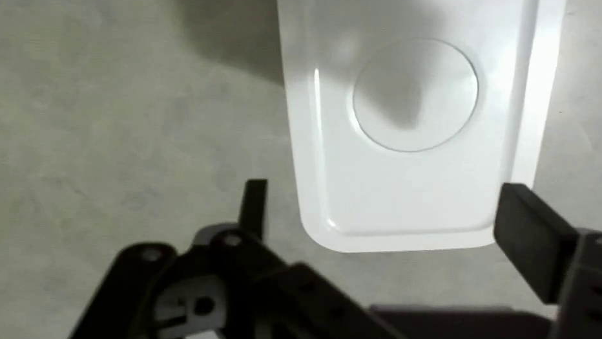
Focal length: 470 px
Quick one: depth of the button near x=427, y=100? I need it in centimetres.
Roughly 19.6 cm from the viewpoint.
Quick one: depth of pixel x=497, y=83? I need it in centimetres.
Roughly 19.2 cm from the viewpoint.
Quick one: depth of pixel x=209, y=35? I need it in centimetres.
Roughly 35.2 cm from the viewpoint.
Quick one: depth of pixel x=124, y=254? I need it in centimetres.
Roughly 11.1 cm from the viewpoint.
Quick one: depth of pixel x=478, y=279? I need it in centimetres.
Roughly 46.6 cm from the viewpoint.
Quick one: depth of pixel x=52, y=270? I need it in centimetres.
Roughly 49.3 cm from the viewpoint.
